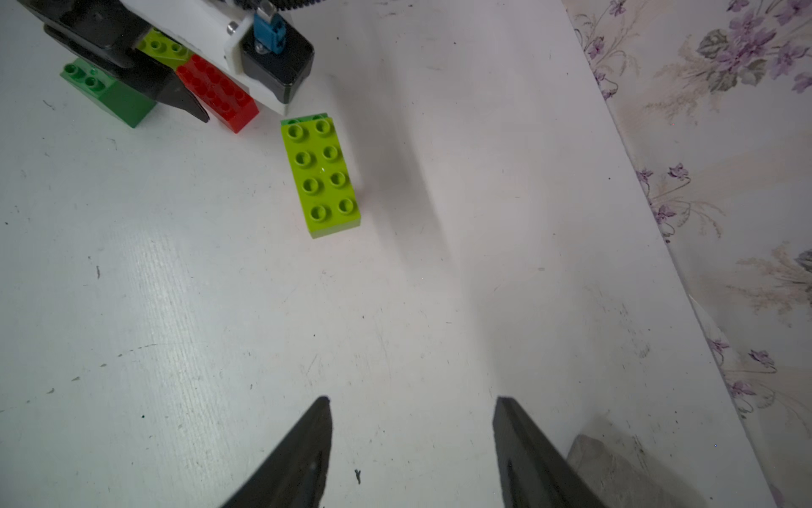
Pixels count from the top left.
Query: how long is the wide green brick at (325, 191) actually, not in the image
Measure in cm.
Result: 7.0 cm
Query: How much is the width of the wide green brick at (325, 191) (cm)?
Result: 3.1 cm
